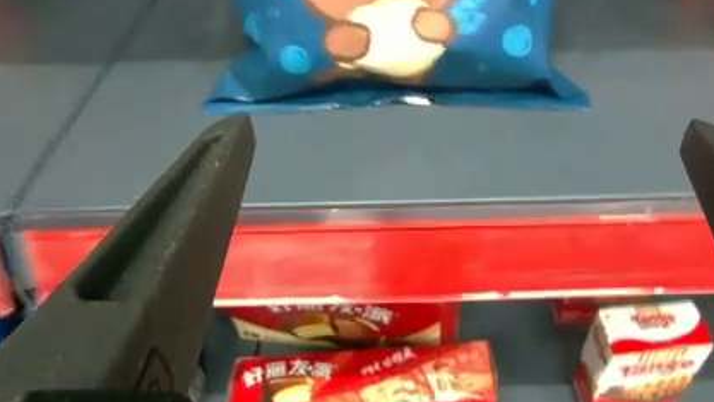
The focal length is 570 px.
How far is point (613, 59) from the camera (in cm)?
36.2
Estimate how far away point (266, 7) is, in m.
0.282
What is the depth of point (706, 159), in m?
0.116
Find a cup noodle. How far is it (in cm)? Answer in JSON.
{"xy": [649, 339], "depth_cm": 52.9}
